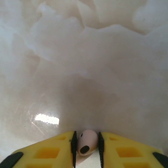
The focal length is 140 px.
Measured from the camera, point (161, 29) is 7.4 cm away.
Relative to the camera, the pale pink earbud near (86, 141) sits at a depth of 8.6 cm.
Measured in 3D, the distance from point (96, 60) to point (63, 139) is 5.0 cm.
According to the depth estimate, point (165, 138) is 8.5 cm from the camera.
